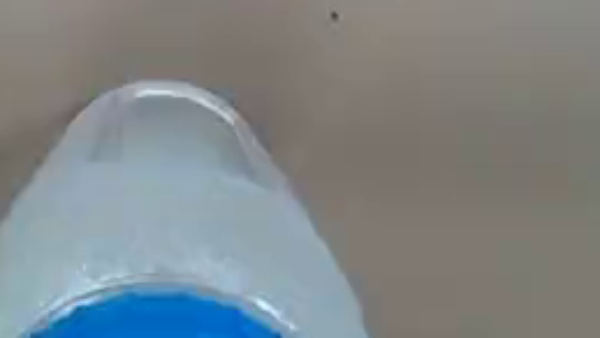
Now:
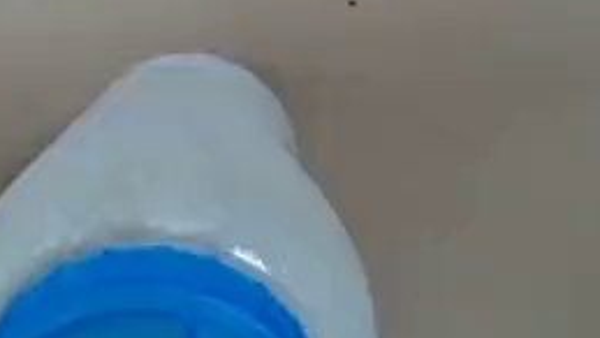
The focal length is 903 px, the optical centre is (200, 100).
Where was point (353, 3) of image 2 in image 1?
[334, 16]
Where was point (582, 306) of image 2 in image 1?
out of view
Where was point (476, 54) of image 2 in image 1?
[436, 97]
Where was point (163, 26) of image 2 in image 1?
out of view
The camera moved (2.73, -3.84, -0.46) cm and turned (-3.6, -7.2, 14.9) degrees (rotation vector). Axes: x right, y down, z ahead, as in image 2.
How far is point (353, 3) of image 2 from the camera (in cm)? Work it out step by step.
In image 1: (334, 16)
Lens distortion: small
Without the rotation = (334, 16) rotated by (3.6, 7.2, -14.9) degrees = (418, -92)
Shift in y = -92 − 3 = -95 px
Pixels from centre = -92 − 100 = -192 px
Depth = (focal length × move down − pixels from centre × move ahead) / shift = (903 × (-3.84) − (-192) × (-0.46)) / (-95) = (-3467.52 − 88.32) / (-95) = -3555.84 / (-95) = 37.4 cm
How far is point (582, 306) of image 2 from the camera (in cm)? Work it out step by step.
In image 1: out of view, so can't triangulate
Depth by eye ≈ 40.1 cm
